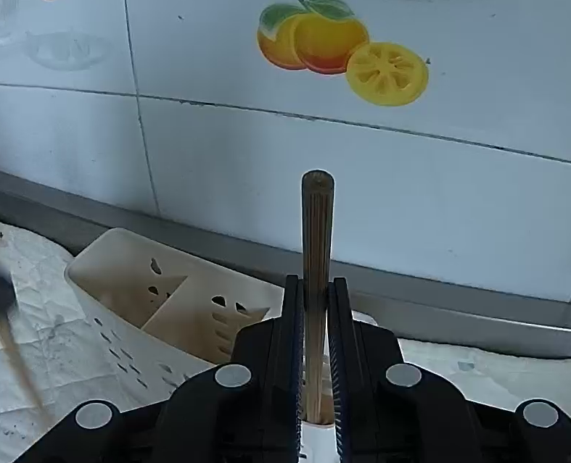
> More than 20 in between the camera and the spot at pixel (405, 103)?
No.
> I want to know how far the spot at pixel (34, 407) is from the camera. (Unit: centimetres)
33.2
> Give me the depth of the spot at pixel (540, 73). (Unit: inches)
7.7
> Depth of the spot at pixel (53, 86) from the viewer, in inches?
12.8
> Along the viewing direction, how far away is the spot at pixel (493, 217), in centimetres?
25.8
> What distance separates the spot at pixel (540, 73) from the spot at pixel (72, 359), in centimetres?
43.3
